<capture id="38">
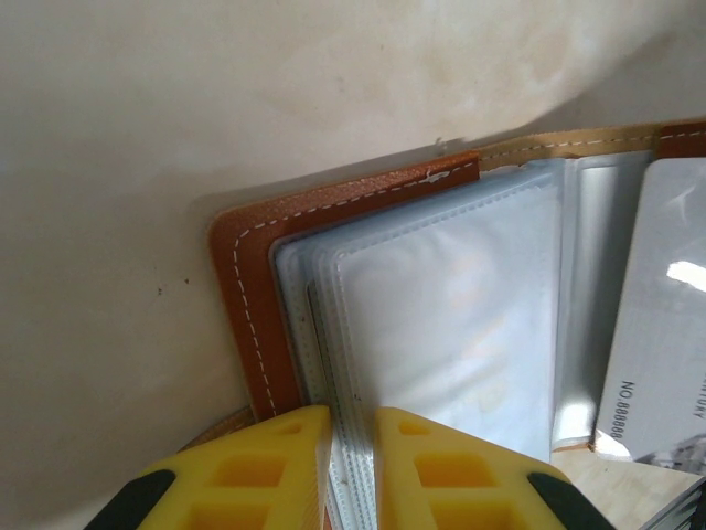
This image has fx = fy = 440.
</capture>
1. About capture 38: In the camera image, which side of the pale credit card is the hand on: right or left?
left
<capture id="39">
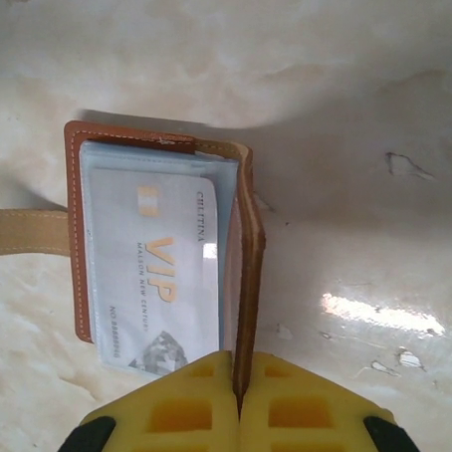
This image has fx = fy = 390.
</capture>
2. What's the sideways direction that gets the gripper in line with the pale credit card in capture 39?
left
